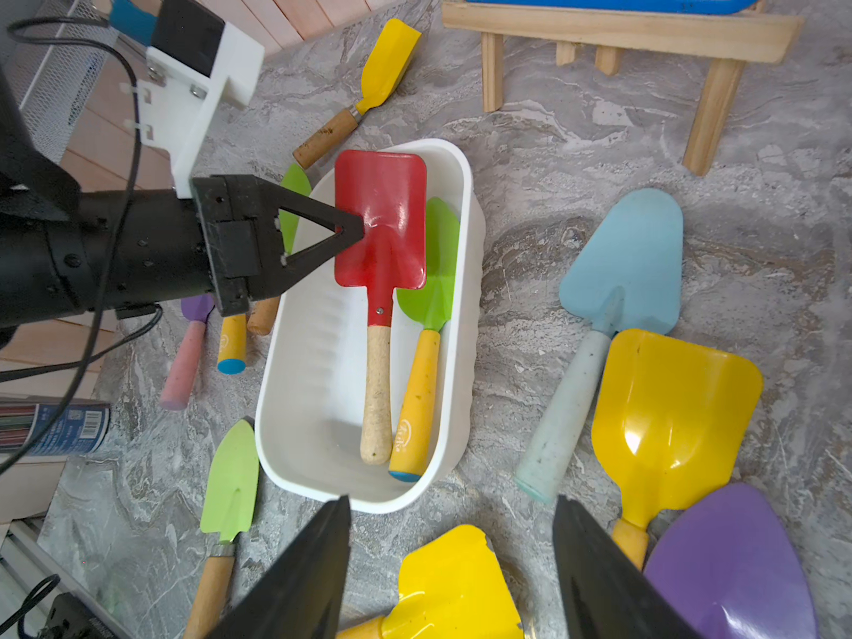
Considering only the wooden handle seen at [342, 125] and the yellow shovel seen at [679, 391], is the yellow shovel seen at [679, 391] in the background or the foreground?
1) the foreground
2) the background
1)
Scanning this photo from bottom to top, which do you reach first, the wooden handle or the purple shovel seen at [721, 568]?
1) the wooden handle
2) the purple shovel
2)
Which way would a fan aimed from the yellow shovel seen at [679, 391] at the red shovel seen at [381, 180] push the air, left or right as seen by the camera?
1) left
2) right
1)
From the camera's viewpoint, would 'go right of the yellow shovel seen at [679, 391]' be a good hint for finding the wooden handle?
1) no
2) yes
1)
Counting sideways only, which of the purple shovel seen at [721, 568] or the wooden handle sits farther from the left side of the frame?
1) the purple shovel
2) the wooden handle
1)
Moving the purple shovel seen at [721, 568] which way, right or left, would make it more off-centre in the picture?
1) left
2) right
2)
